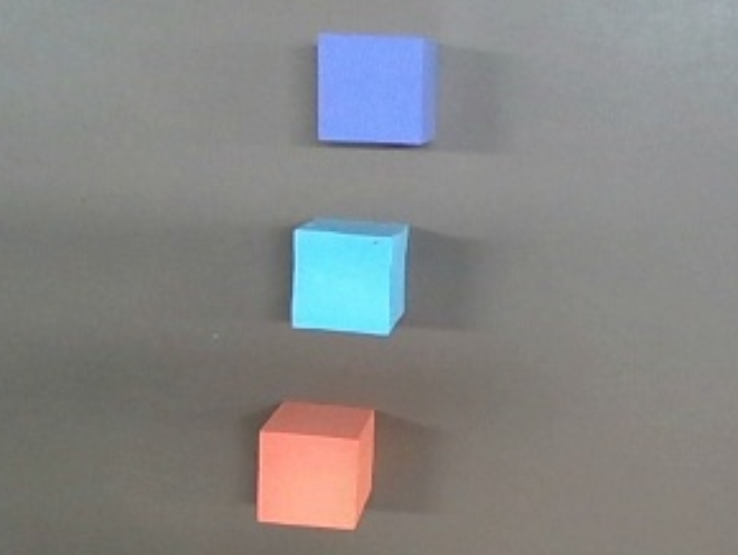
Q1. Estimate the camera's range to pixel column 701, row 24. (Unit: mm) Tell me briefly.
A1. Pixel column 701, row 24 lies at roughly 576mm from the camera.

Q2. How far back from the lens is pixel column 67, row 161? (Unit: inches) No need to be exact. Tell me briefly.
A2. The estimated depth of pixel column 67, row 161 from the camera is 27in.

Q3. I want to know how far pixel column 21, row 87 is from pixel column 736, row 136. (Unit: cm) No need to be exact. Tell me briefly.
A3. The actual distance between pixel column 21, row 87 and pixel column 736, row 136 is close to 45cm.

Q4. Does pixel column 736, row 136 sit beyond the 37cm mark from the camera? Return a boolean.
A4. True

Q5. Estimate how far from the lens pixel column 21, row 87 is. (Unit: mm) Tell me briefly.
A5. The range from the camera to pixel column 21, row 87 is 671mm.

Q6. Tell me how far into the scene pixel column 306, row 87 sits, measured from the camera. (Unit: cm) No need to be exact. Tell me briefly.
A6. Pixel column 306, row 87 sits 63cm from the camera.

